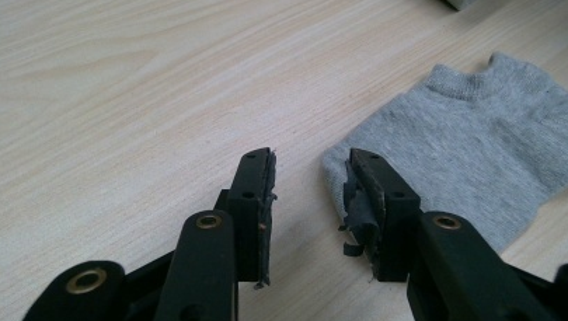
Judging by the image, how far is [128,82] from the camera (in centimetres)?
15.6

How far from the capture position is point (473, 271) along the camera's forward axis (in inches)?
2.09

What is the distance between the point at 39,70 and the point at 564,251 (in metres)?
0.261

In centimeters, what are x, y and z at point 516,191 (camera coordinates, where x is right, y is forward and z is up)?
(10.7, 13.8, -1.4)

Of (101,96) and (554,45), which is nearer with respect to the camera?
(101,96)

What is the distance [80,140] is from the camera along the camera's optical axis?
0.138 metres

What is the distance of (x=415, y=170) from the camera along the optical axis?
140 mm

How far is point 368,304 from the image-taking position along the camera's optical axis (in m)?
0.112

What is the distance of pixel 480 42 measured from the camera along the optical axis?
188 millimetres

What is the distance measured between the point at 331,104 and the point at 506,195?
0.091m

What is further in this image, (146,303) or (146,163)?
(146,163)

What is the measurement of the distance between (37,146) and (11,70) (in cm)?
5.4

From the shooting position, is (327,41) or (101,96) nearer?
(101,96)

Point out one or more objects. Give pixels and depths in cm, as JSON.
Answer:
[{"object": "flat grey sock", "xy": [471, 153], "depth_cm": 14.7}]

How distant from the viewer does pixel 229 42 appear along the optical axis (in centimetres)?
17.5

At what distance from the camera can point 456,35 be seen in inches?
7.47

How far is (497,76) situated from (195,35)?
0.558ft

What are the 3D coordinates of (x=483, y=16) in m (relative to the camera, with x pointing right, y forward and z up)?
(0.133, 0.201, 0.096)
